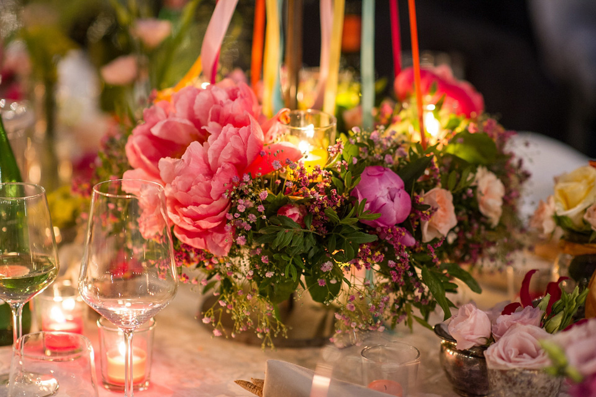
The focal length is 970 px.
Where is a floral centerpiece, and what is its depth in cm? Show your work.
Pixel: (326, 209)
Edges: (99, 178), (518, 222)
Apparent size = √((518 − 99)² + (222 − 178)²) = 421 px
Real size ≈ 45.8 cm
Distance = focal length × real size / apparent size = 970 × 45.8 / 421 = 105.5 cm
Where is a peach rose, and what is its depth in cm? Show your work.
Pixel: (518, 349)
Edges: (485, 358), (550, 336)
Apparent size = √((550 − 485)² + (358 − 336)²) = 69 px
Real size ≈ 6.5 cm
Distance = focal length × real size / apparent size = 970 × 6.5 / 69 = 91.4 cm
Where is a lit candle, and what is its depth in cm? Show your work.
Pixel: (62, 322)
Edges: (57, 349), (67, 298)
Apparent size = √((67 − 57)² + (349 − 298)²) = 52 px
Real size ≈ 6.1 cm
Distance = focal length × real size / apparent size = 970 × 6.1 / 52 = 113.8 cm
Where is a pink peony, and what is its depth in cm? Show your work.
Pixel: (189, 124)
Edges: (126, 155), (252, 93)
Apparent size = √((252 − 126)² + (155 − 93)²) = 140 px
Real size ≈ 15.6 cm
Distance = focal length × real size / apparent size = 970 × 15.6 / 140 = 108.1 cm
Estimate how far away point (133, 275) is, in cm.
94.1
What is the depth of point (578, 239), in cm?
113.4
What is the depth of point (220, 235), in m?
1.018
